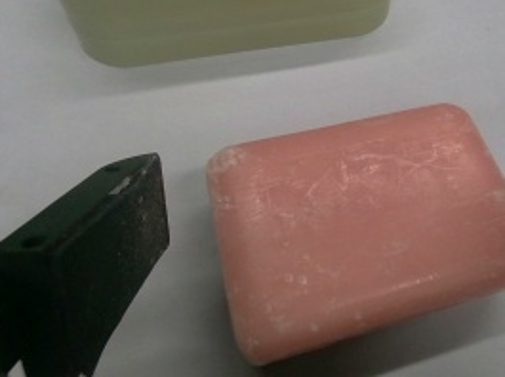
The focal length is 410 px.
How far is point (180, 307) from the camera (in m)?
0.113
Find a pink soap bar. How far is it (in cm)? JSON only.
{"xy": [374, 233], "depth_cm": 9.5}
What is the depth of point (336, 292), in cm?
8.9
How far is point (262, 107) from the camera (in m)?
0.146
